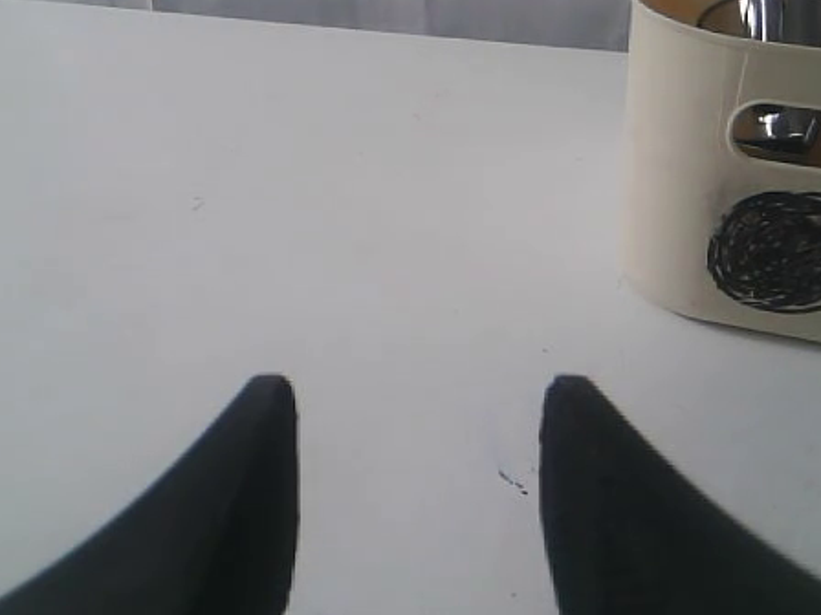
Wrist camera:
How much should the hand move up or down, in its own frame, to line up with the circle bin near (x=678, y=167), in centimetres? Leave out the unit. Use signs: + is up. -6.3
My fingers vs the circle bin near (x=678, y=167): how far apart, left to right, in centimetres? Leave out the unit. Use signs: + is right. +12.6
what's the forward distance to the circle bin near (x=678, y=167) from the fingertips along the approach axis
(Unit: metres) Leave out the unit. 0.301
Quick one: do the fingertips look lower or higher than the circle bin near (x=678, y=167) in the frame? lower
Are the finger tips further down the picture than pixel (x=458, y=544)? no
